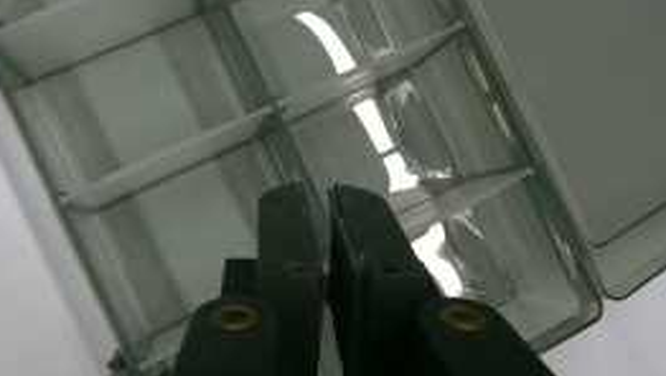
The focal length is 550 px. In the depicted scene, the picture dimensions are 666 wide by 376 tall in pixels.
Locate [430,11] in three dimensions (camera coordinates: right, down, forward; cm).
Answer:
(3.6, -6.6, 21.1)

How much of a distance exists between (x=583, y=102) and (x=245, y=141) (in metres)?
0.130

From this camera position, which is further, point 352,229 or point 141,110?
point 141,110

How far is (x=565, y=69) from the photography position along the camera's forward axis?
0.220 m

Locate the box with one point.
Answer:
(153, 148)

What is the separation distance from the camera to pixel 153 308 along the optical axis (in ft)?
0.585

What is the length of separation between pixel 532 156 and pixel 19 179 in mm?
162

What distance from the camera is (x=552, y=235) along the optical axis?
17.4 centimetres

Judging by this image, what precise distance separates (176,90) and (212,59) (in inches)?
0.65

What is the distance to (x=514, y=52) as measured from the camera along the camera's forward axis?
0.216 meters

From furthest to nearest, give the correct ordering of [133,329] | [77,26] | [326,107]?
[326,107] > [133,329] > [77,26]

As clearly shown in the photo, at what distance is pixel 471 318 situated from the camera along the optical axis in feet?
0.232

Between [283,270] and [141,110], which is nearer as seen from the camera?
[283,270]

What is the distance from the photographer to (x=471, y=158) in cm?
21.0

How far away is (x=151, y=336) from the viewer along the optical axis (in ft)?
0.566

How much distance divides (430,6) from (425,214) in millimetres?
84

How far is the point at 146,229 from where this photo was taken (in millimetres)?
180

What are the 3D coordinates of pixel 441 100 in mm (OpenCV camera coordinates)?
(39, -32, 209)
